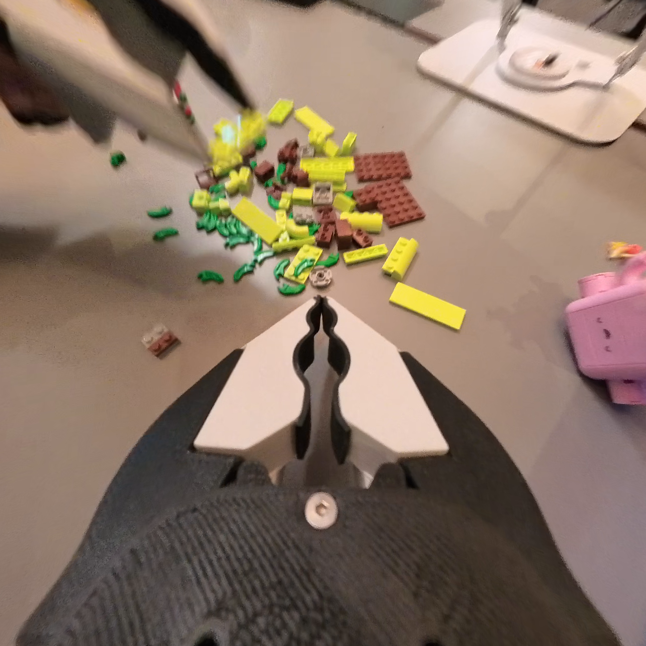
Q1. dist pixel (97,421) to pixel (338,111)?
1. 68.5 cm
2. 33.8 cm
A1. 2.

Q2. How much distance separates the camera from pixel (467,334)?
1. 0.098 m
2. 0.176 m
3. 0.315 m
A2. 2.

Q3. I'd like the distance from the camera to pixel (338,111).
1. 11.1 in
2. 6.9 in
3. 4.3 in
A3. 1.

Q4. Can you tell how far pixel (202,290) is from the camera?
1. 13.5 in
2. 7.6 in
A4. 2.

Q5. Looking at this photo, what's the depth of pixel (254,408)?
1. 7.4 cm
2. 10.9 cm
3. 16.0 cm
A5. 1.

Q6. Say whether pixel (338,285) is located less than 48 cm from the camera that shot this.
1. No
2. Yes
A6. 2.

